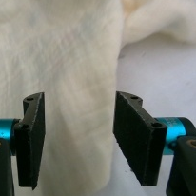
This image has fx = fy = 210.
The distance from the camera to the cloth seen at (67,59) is 17.0 centimetres.
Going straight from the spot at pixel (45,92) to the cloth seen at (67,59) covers 3.4 centimetres.
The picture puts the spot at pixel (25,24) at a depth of 19.6 centimetres.
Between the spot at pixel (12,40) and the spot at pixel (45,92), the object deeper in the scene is the spot at pixel (12,40).
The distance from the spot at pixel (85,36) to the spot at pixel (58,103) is 6.3 centimetres.
